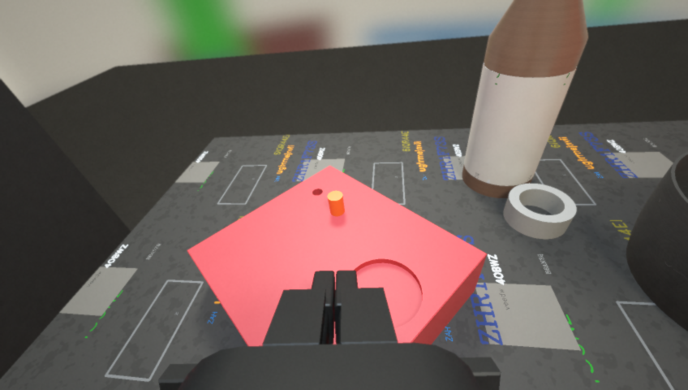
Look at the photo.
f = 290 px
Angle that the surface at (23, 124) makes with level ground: 90 degrees
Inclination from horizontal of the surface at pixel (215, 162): 0 degrees
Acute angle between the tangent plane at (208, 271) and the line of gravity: 90 degrees
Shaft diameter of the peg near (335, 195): 1 cm
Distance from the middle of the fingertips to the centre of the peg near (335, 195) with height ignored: 9 cm
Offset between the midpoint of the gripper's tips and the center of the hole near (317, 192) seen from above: 11 cm
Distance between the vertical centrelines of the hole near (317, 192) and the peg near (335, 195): 3 cm
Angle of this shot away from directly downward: 50 degrees
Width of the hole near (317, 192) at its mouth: 1 cm
